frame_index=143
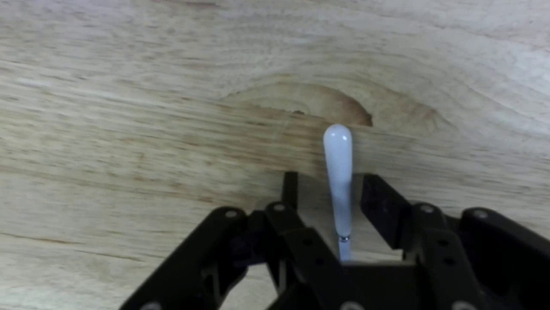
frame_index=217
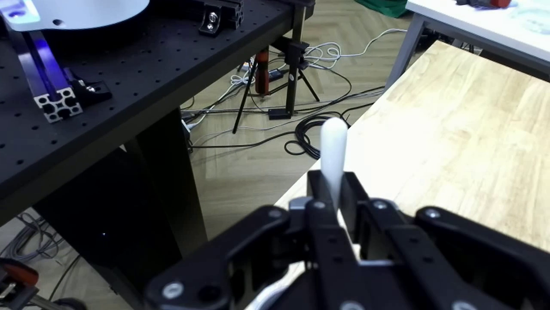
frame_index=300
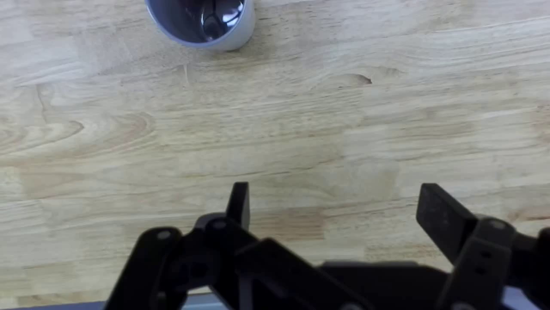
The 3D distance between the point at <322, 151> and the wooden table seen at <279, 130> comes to 6.2 cm.
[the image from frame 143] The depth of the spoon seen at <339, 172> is 15.8 cm.
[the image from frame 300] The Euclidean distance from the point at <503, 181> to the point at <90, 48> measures 54.7 cm.
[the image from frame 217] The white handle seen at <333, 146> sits 15.5 cm from the camera.
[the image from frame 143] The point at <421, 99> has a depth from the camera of 15.5 cm.
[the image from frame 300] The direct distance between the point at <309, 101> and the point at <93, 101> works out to 27.6 cm.
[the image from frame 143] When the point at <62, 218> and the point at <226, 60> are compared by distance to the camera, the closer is the point at <226, 60>.
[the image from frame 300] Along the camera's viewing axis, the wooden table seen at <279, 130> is 40.1 cm out.
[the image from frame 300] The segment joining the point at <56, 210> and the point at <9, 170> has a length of 8.0 cm.
